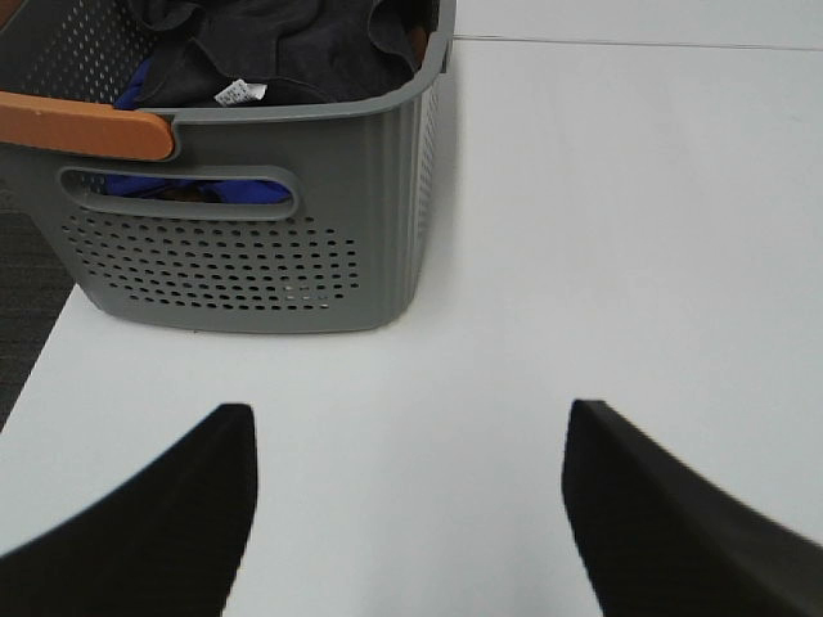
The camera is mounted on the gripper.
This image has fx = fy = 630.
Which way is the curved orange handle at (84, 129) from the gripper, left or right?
Left.
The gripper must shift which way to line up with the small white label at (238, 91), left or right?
Left.
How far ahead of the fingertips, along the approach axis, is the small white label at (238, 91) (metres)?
0.383 metres.
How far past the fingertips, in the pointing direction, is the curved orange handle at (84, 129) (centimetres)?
19.7 centimetres.
